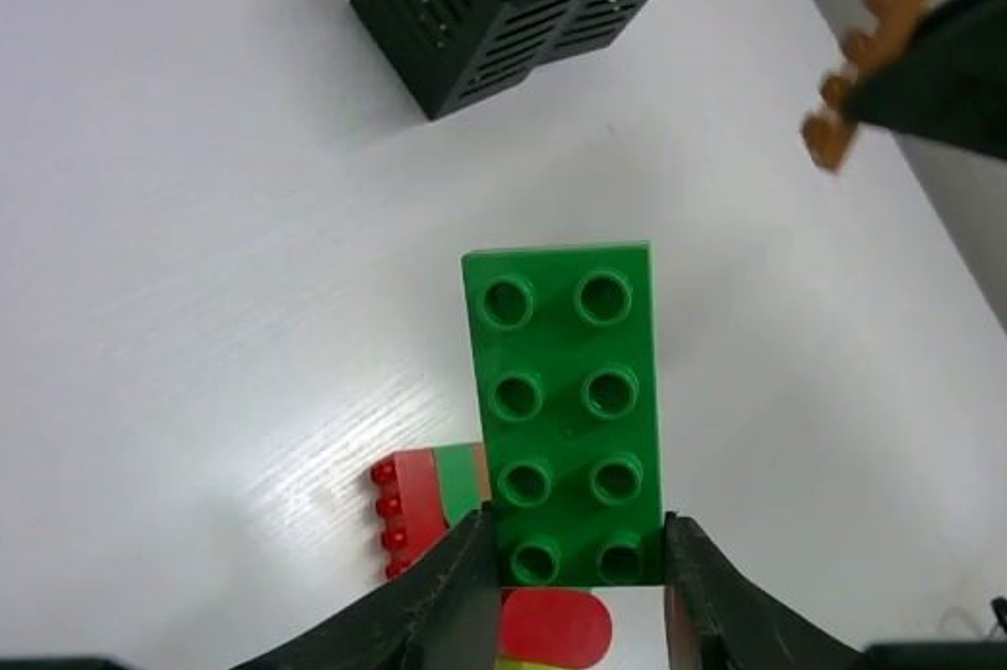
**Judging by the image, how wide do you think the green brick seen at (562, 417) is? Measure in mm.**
31mm.

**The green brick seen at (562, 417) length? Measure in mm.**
62mm.

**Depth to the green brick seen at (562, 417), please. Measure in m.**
0.133m.

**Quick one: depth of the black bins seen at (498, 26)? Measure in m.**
0.355m.

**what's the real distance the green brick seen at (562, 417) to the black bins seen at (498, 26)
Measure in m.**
0.296m.

